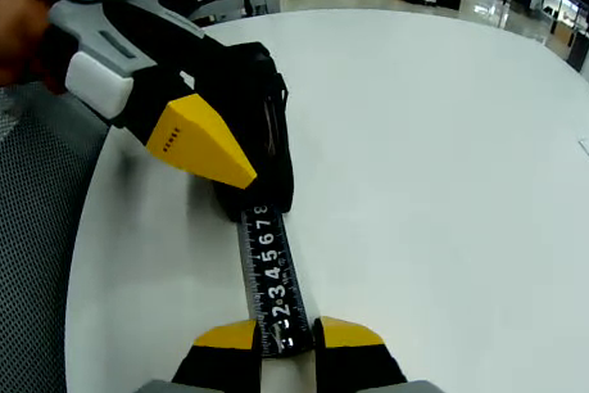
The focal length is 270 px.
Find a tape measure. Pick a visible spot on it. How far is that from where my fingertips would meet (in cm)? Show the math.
Where the fingertips would meet: pixel (298, 315), depth ≈ 12.5 cm
Tape measure: pixel (273, 292), depth ≈ 12.1 cm
Forward = object depth - fingertip depth = 12.1 - 12.5 = -0.4 cm
Right of the fingertips ≈ -1.2 cm
Down from the fingertips ≈ -1.5 cm
Distance = sqrt(forward^2 + right^2 + down^2) = sqrt((-0.4)^2 + (-1.2)^2 + (-1.5)^2) = 2.0 cm
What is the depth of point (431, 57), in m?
0.309
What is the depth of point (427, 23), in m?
0.418
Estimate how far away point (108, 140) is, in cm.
22.7
